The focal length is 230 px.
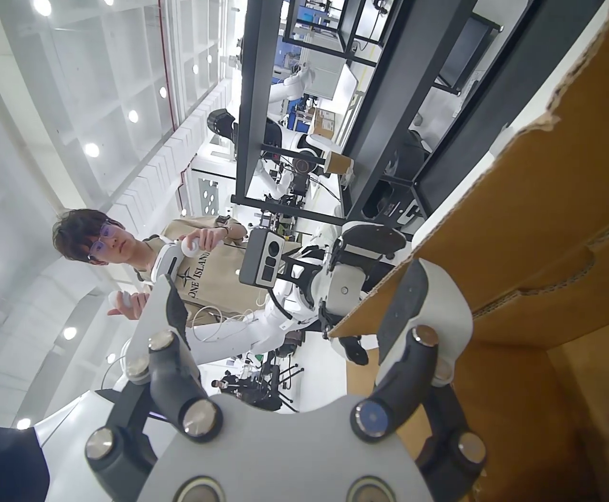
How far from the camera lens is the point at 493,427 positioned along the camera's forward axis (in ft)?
0.613

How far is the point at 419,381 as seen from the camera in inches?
2.43

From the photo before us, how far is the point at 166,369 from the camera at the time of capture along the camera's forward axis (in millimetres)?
67

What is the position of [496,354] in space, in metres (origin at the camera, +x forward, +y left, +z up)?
(0.229, -0.196, -0.108)

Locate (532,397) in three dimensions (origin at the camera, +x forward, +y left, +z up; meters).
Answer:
(0.209, -0.222, -0.143)

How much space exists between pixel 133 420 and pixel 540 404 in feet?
1.085

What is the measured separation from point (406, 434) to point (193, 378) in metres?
0.228

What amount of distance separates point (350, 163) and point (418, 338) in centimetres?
75.4

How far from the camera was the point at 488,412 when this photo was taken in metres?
0.194

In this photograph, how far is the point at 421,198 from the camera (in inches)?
33.70

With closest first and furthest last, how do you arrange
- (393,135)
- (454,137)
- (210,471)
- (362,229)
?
(210,471) < (362,229) < (393,135) < (454,137)

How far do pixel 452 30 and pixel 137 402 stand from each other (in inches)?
23.83

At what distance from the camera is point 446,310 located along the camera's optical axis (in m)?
0.074

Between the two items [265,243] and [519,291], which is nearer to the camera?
[519,291]

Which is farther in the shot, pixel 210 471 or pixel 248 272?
pixel 248 272

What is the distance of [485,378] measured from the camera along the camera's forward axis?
0.697ft

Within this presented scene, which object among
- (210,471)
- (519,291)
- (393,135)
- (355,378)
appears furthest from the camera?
(393,135)

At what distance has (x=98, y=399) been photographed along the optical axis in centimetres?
33.5

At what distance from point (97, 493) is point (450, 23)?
34.12 inches

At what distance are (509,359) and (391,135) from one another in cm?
45.7

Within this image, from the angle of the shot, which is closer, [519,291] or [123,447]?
[123,447]

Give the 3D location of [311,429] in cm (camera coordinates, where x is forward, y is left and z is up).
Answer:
(5.7, -0.2, -4.6)

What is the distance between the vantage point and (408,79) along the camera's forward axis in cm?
48.8
